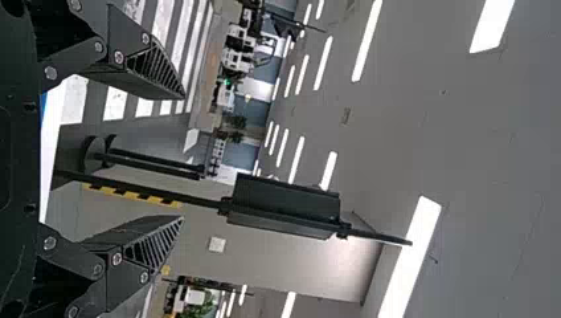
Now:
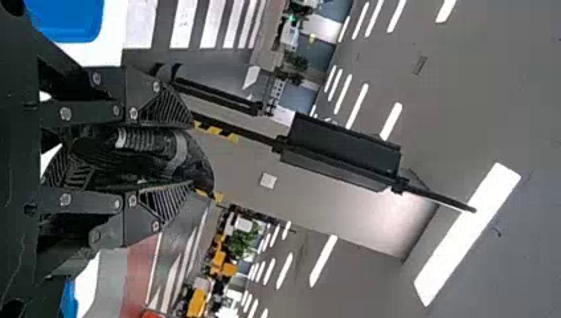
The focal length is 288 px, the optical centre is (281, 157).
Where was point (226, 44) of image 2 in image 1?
[163, 111]
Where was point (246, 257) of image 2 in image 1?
out of view
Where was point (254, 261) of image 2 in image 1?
out of view
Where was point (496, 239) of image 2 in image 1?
[434, 266]
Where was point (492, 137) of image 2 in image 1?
[413, 174]
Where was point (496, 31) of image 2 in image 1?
[398, 87]
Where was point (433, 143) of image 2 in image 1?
[368, 186]
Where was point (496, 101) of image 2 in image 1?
[410, 144]
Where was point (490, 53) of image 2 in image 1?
[397, 105]
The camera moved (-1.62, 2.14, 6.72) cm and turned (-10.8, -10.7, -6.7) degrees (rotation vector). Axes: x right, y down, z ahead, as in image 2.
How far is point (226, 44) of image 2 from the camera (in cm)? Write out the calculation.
In image 1: (163, 111)
Lens distortion: small
Corrected for the turn = (163, 111) rotated by (10.8, 10.7, 6.7) degrees = (227, 47)
Parallax in y = 47 - 44 = 3 px, too small to triangulate
Depth by eye: about 430.2 cm
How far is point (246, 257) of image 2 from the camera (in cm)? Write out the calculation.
In image 1: out of view, so can't triangulate
Depth by eye: about 937.8 cm
